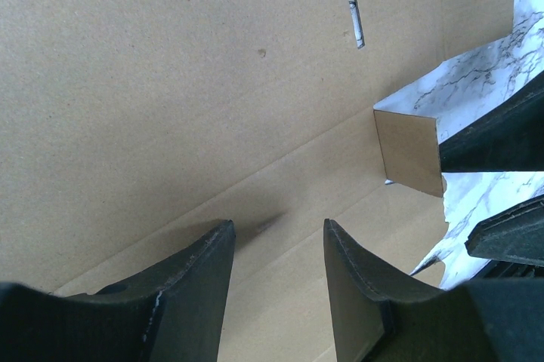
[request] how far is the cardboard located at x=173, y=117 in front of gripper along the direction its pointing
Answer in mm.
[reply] 18 millimetres
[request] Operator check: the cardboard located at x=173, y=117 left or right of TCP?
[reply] left
